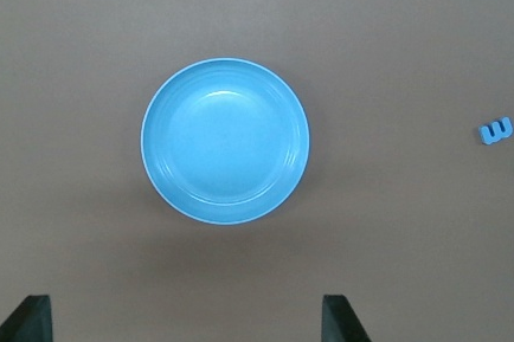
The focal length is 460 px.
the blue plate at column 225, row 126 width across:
195 mm
